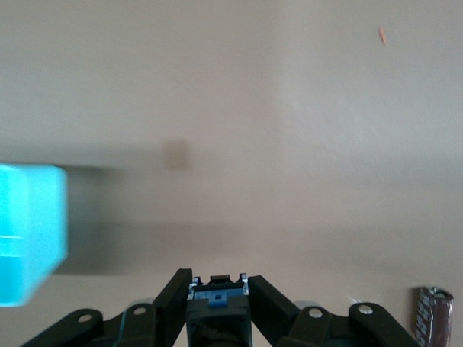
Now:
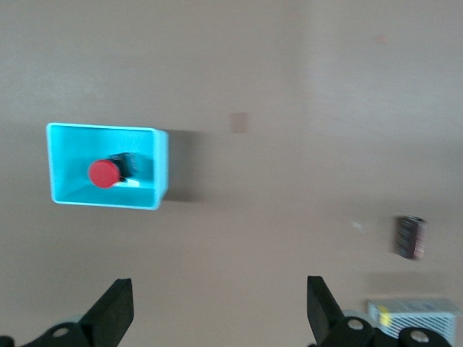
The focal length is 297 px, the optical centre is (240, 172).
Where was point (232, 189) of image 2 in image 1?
[167, 254]
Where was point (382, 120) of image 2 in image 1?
[388, 149]
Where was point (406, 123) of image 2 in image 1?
[421, 153]
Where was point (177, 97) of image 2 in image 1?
[78, 115]
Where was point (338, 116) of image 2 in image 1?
[325, 143]
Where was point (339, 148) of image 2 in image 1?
[328, 191]
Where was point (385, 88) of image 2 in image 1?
[391, 103]
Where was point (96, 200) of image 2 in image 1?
out of view
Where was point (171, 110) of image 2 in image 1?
[69, 133]
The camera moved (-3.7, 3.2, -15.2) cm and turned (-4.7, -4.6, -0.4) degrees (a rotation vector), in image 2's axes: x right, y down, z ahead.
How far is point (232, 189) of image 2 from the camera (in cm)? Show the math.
Match in image 1: (167, 254)
Lens distortion: small
Corrected for the turn = (167, 254) rotated by (4.7, 4.6, 0.4) degrees = (193, 227)
Shift in x = 193 − 232 = -39 px
Pixels from centre = 193 − 240 = -47 px
Depth = (focal length × move right − pixels from centre × move ahead) / shift = (297 × (-3.7) − (-47) × (-15.2)) / (-39) = (-1098.9 − 714.4) / (-39) = -1813.3 / (-39) = 46.5 cm
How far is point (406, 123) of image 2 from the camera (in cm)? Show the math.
Match in image 1: (421, 153)
Lens distortion: small
Corrected for the turn = (421, 153) rotated by (4.7, 4.6, 0.4) degrees = (458, 128)
Shift in x = 458 − 406 = 52 px
Pixels from centre = 458 − 240 = 218 px
Depth = (focal length × move right − pixels from centre × move ahead) / shift = (297 × (-3.7) − 218 × (-15.2)) / 52 = (-1098.9 − (-3313.6)) / 52 = 2214.7 / 52 = 42.6 cm
